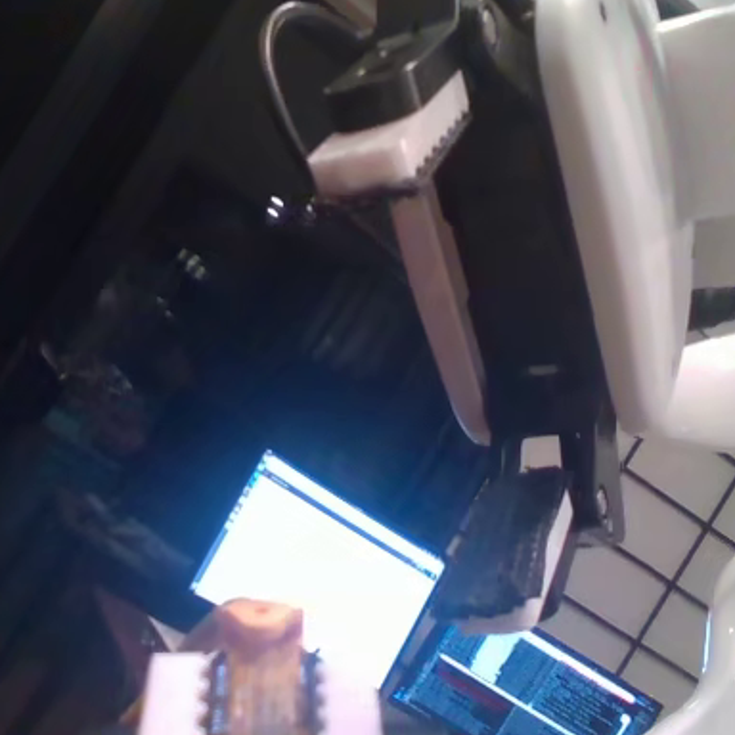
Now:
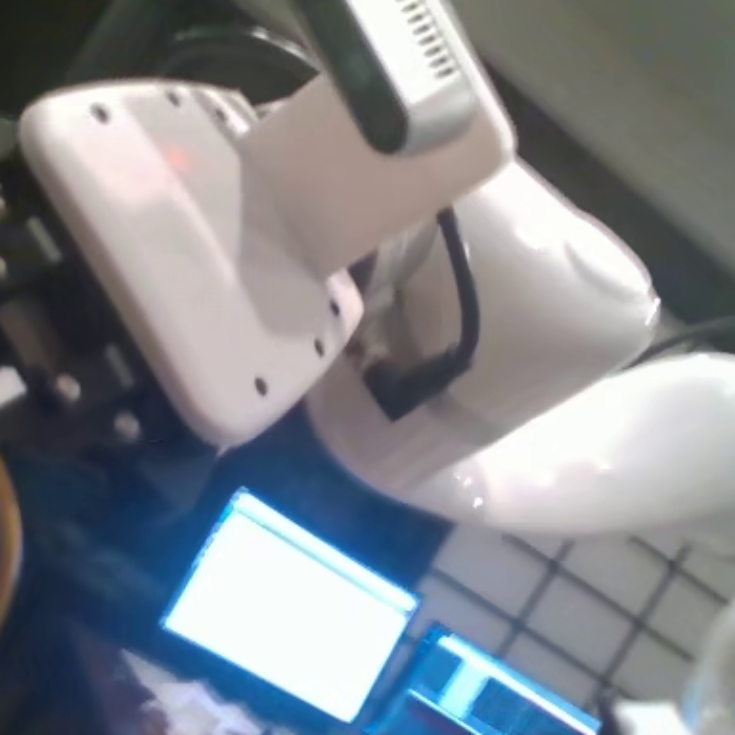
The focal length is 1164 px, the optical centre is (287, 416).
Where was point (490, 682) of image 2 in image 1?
[521, 644]
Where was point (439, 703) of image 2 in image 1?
[469, 666]
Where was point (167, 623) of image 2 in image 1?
[196, 588]
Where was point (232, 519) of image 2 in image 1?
[260, 483]
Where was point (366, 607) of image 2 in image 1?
[396, 571]
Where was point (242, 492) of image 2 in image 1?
[269, 456]
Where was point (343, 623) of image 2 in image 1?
[371, 587]
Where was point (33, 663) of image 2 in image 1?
[61, 632]
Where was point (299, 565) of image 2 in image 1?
[326, 530]
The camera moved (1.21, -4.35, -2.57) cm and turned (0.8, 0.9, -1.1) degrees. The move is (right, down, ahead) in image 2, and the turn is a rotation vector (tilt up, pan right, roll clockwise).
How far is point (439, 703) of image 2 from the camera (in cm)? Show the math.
Same point in image 1: (469, 666)
Lens distortion: small
Corrected for the turn = (469, 666) rotated by (-0.8, -0.9, 1.1) degrees = (446, 686)
Disparity in y = 686 − 703 = -17 px
Pixels from centre = 686 − 416 = 270 px
Depth = (focal length × move down − pixels from centre × move ahead) ÷ disparity = (1164 × (-4.35) − 270 × (-2.57)) ÷ (-17) = (-5063.4 − (-693.9)) ÷ (-17) = -4369.5 ÷ (-17) = 257.0 cm
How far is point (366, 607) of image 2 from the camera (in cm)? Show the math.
Same point in image 1: (396, 571)
Lens distortion: small
Corrected for the turn = (396, 571) rotated by (-0.8, -0.9, 1.1) degrees = (375, 589)
Disparity in y = 589 − 607 = -18 px
Pixels from centre = 589 − 416 = 173 px
Depth = (focal length × move down − pixels from centre × move ahead) ÷ disparity = (1164 × (-4.35) − 173 × (-2.57)) ÷ (-18) = (-5063.4 − (-444.61)) ÷ (-18) = -4618.79 ÷ (-18) = 256.6 cm
